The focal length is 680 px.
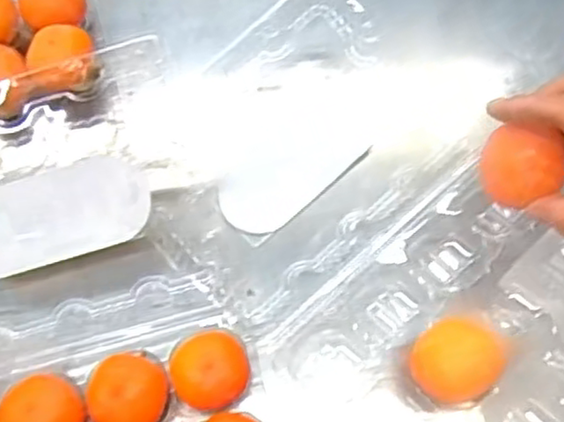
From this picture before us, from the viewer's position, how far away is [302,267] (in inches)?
19.67

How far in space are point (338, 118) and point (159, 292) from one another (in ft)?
0.659

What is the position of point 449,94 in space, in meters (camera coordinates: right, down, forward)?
(0.133, -0.092, 0.547)

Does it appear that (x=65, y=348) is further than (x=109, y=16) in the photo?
No

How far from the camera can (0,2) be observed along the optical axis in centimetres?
52.1

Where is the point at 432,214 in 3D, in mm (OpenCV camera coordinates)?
(111, 2, 505)

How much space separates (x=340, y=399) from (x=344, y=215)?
0.137m

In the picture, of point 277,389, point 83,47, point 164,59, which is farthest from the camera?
point 164,59

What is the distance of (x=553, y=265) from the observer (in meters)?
0.481

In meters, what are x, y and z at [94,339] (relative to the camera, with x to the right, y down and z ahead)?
(-0.129, 0.089, 0.460)

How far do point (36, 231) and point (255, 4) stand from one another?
0.267 m

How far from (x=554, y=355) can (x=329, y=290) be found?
156 mm

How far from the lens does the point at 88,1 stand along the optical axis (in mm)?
547

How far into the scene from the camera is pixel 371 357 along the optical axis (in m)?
0.472

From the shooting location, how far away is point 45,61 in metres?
0.498

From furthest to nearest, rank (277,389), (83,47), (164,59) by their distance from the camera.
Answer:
(164,59)
(83,47)
(277,389)

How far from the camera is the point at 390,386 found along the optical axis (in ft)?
1.546

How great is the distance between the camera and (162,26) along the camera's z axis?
582mm

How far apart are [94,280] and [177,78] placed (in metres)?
0.177

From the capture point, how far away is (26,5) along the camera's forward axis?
52.2 cm

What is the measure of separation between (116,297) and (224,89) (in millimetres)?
192

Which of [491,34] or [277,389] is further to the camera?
[491,34]
